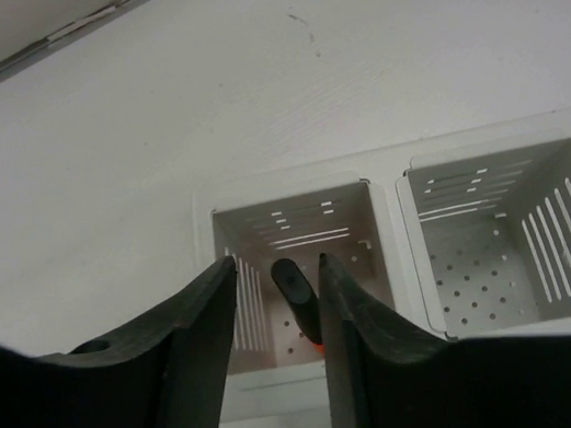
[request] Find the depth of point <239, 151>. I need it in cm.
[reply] 36.7 centimetres
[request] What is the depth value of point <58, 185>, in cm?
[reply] 38.9 centimetres
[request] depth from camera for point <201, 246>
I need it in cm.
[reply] 20.3 centimetres
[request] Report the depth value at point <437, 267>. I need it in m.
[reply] 0.285 metres
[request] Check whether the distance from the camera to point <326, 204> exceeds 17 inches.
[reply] no
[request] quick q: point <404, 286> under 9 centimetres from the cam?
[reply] no
